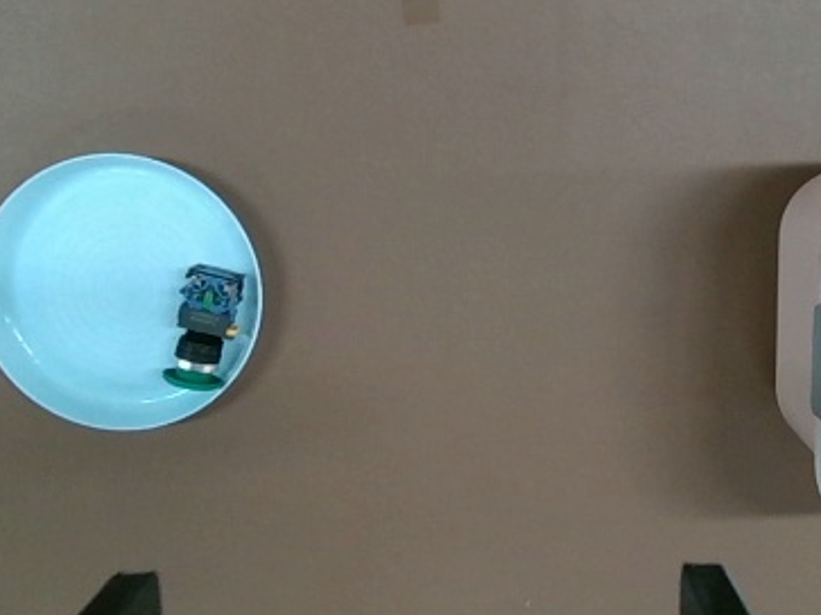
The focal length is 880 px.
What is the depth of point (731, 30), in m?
0.586
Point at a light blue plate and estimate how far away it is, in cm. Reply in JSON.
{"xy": [91, 247], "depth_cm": 57.8}
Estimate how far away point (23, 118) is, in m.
0.566
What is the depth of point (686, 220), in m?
0.603
